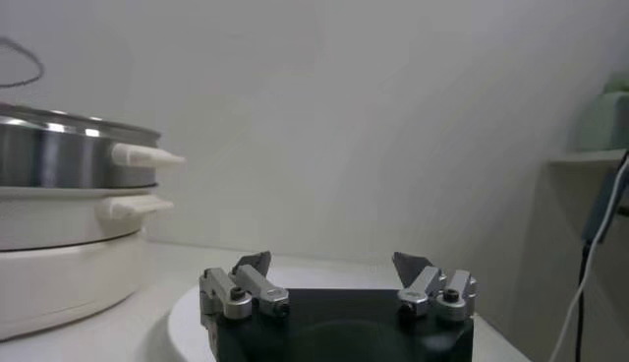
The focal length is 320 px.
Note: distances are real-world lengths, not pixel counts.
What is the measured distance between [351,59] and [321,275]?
0.469m

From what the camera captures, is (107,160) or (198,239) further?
(198,239)

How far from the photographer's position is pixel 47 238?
1.023ft

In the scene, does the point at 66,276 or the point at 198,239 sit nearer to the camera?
the point at 66,276

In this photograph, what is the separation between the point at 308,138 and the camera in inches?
28.42

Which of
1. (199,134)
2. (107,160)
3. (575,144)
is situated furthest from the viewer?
(575,144)

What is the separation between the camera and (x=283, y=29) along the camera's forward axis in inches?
27.65

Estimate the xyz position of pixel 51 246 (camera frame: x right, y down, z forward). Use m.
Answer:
(-0.264, 0.063, 0.316)

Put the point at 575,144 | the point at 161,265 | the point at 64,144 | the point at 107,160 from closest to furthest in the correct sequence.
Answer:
1. the point at 64,144
2. the point at 107,160
3. the point at 161,265
4. the point at 575,144

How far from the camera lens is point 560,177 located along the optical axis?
31.35 inches

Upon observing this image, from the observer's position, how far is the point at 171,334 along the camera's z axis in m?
0.290

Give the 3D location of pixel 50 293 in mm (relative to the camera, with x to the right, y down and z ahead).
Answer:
(-265, 110, 316)

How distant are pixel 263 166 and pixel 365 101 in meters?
0.271

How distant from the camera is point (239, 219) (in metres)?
0.721

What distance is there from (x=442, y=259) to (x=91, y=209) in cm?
71.4

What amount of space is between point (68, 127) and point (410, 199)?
64.7 centimetres

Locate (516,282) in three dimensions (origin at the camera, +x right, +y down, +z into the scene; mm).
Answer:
(500, 253, 805)

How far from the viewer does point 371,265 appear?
0.739 metres

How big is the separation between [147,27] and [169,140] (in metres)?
0.246

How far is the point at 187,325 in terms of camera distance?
0.324 metres

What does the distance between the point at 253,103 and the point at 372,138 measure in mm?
279

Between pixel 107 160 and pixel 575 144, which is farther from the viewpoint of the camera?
pixel 575 144

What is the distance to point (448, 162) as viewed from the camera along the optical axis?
0.759 metres
